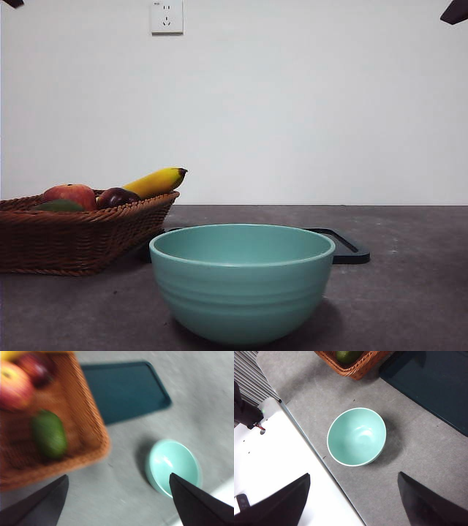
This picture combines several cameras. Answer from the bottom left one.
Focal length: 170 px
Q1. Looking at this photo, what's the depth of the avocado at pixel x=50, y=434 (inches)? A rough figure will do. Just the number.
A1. 10

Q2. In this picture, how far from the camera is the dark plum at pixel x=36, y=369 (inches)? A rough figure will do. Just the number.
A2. 12

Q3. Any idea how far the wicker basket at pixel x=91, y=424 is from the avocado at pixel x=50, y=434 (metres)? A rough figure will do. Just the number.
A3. 0.08

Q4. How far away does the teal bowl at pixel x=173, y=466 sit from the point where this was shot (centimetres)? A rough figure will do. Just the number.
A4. 40

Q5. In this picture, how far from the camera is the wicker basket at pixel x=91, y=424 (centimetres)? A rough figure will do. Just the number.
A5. 32

